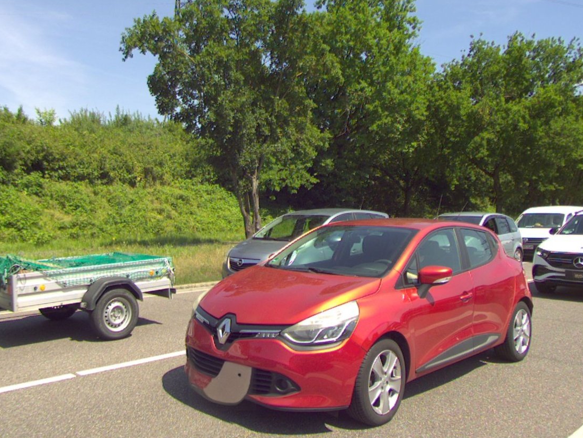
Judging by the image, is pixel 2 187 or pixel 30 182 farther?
pixel 30 182

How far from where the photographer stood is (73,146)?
23.0 meters

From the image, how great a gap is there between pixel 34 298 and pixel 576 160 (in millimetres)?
37103

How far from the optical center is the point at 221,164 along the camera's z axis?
49.8 ft

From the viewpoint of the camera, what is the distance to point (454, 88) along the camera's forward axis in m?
29.4

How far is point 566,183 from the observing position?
39.5m

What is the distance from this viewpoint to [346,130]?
32.2 metres

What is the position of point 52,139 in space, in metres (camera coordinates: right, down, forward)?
(-11.41, -3.69, 23.75)

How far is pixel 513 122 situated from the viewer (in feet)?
88.3

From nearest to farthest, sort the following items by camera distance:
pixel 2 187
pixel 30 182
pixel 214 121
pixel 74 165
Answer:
pixel 214 121
pixel 2 187
pixel 30 182
pixel 74 165

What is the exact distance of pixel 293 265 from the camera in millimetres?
4723

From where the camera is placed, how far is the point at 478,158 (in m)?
31.7

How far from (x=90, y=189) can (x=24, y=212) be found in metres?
5.72

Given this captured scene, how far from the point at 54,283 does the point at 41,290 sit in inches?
6.4

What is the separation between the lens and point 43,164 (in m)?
21.6

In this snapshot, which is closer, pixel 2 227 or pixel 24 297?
pixel 24 297

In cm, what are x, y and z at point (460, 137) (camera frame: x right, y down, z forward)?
(825, -390, 2763)

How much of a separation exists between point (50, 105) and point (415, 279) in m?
26.1

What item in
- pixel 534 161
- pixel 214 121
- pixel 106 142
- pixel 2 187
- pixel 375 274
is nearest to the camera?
pixel 375 274

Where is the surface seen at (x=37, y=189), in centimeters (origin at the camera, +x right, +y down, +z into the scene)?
(-1017, -115, 1988)

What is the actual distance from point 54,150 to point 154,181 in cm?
563

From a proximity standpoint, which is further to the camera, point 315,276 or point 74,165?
point 74,165

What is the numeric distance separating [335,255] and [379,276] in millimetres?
1910
